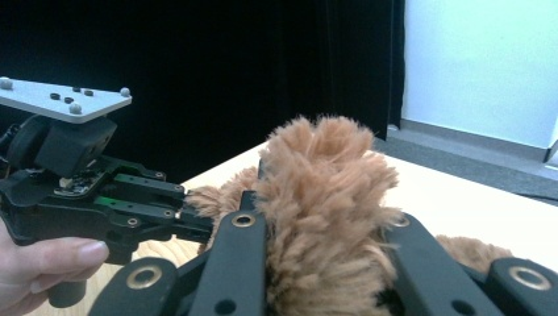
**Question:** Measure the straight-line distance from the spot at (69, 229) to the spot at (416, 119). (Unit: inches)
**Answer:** 77.4

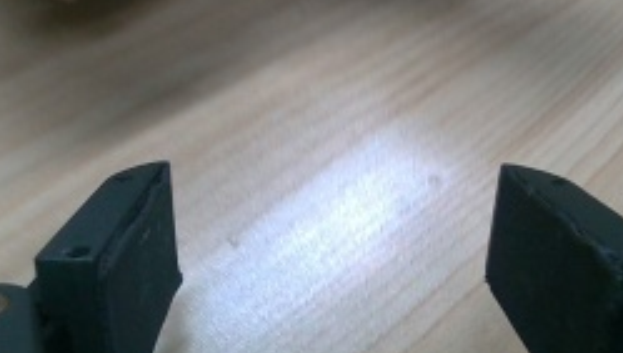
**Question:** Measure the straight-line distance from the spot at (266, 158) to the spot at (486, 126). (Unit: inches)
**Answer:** 2.6

